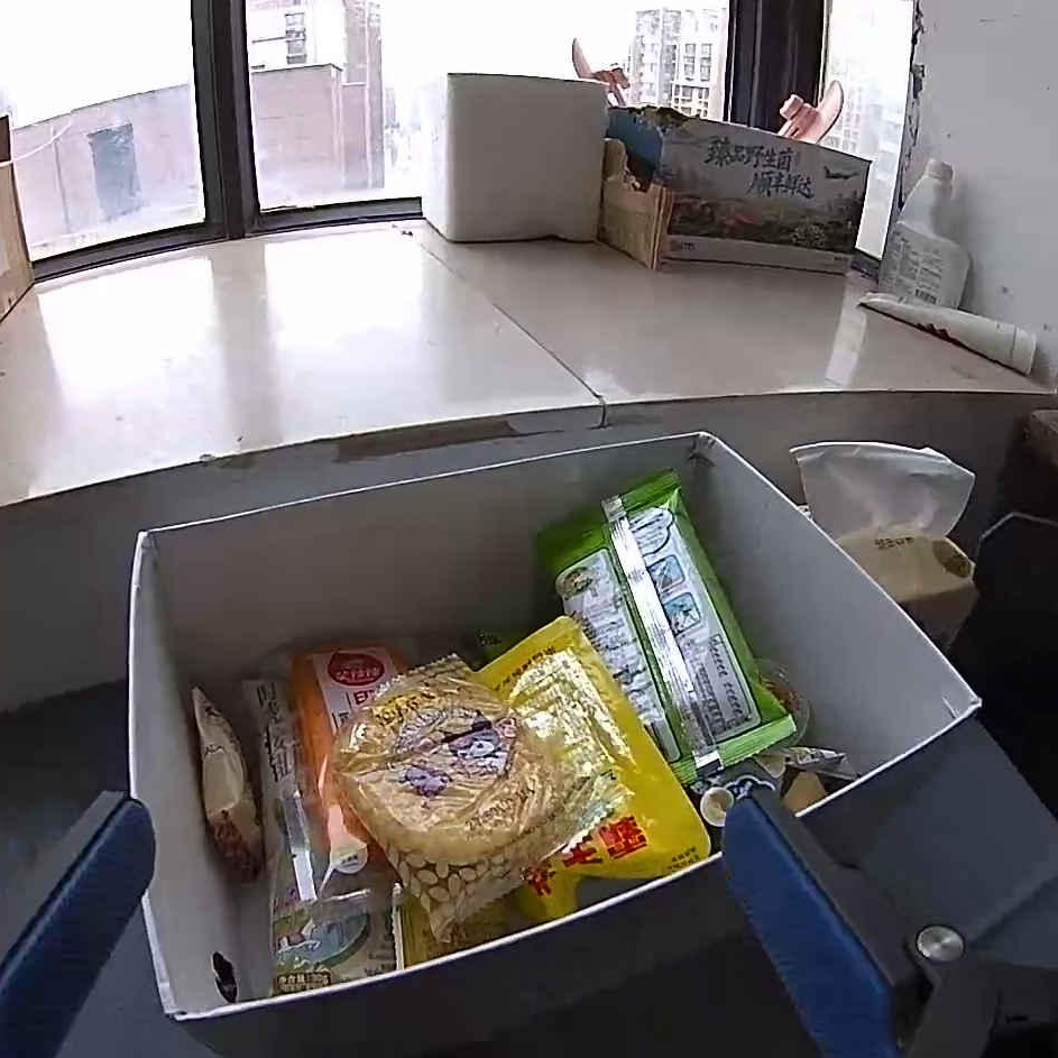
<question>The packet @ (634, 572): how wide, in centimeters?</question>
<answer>5.6 centimeters</answer>
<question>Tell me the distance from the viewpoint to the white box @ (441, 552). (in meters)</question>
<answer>0.332 meters</answer>
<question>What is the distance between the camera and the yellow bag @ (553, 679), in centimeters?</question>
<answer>28.7 centimeters</answer>
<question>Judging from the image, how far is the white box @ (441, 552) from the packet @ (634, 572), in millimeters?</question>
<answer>93 millimeters</answer>
